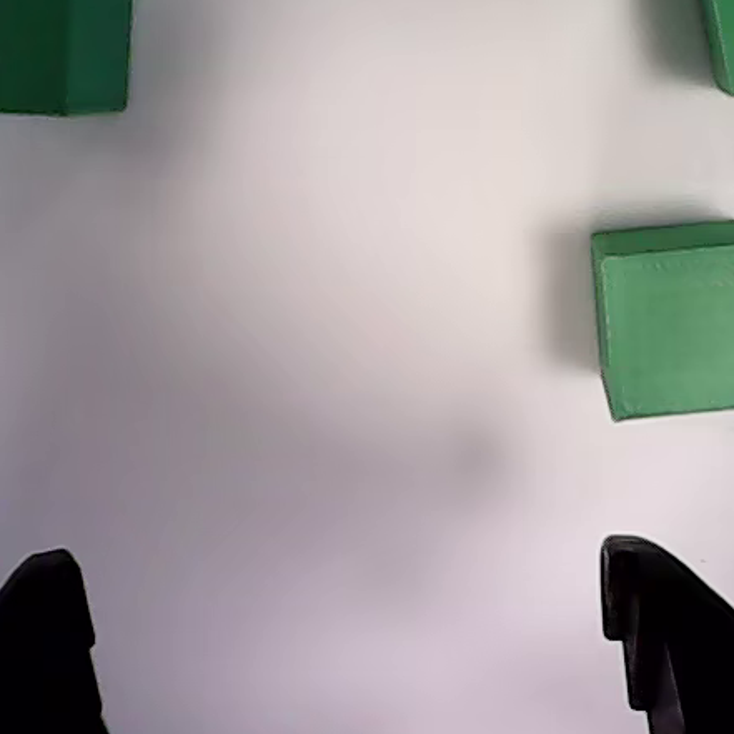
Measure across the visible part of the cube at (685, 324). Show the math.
Actual span ≈ 2.6 cm
Edge pixels: (677, 227), (694, 412)
Apparent span = √((694 − 677)² + (412 − 227)²) = 186 px
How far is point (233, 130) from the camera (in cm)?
12.8
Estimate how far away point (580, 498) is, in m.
0.138
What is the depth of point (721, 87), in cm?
11.2
